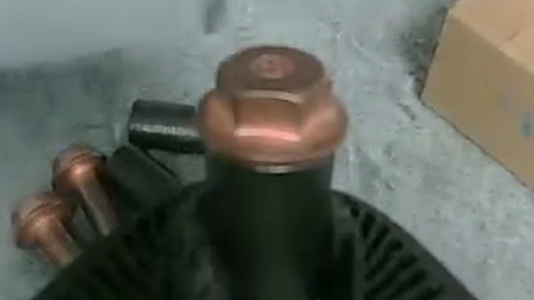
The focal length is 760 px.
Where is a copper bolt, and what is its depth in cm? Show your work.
Position in the image: (41, 217)
Endpoints: (38, 195), (49, 262)
Span in the image = √((49 − 38)² + (262 − 195)²) = 68 px
Actual span ≈ 2.2 cm
Distance = focal length × actual span / span in the image = 760 × 2.2 / 68 = 24.6 cm
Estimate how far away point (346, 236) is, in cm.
11.2
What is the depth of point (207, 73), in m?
0.315
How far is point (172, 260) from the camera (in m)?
0.102
